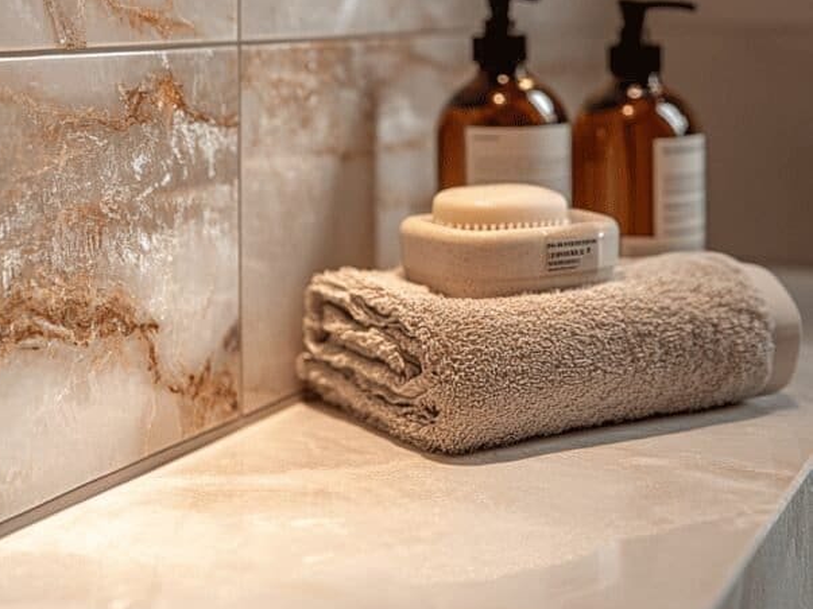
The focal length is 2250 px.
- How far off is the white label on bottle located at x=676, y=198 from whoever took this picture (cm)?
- 148.1 cm
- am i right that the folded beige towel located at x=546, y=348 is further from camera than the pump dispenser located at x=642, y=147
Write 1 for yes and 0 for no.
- 0
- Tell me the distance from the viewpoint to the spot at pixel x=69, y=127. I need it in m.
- 1.174 m
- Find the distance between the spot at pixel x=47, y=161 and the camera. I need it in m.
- 1.161 m
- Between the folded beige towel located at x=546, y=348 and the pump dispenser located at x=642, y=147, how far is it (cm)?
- 28.7 cm
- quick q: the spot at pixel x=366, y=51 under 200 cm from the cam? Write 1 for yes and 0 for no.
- 1
